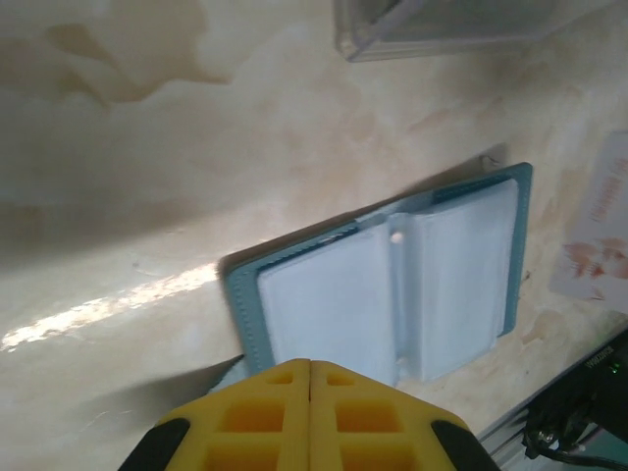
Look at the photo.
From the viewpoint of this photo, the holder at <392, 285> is 17.4 cm away.
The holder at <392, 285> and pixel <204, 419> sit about 12.3 cm from each other.
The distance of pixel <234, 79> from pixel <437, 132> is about 9.4 cm.
